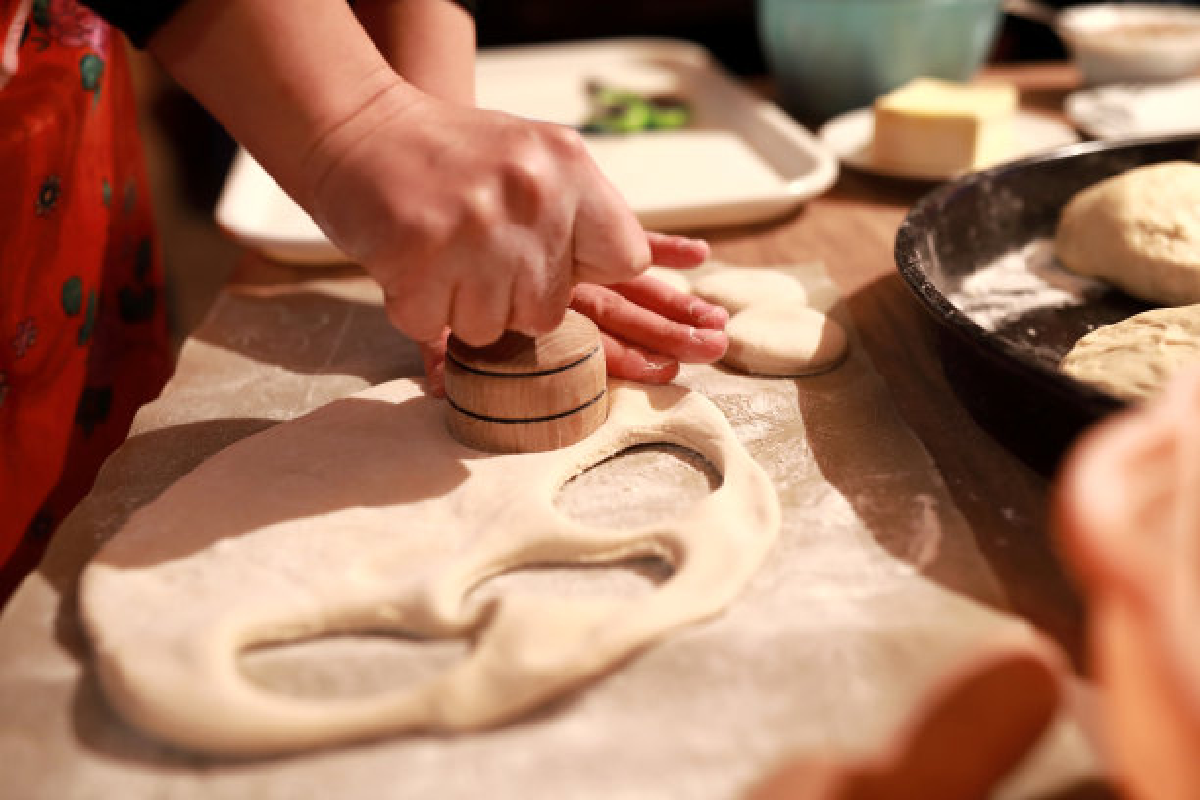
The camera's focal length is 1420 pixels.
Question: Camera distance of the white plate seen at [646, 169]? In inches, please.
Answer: 36.7 in

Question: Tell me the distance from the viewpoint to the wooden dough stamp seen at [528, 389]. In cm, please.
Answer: 59.3 cm

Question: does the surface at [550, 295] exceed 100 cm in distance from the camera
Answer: no

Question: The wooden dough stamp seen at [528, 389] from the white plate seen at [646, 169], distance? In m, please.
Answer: 0.375 m

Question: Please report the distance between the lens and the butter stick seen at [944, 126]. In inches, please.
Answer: 34.7 in

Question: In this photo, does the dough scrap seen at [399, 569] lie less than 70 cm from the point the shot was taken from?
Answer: yes

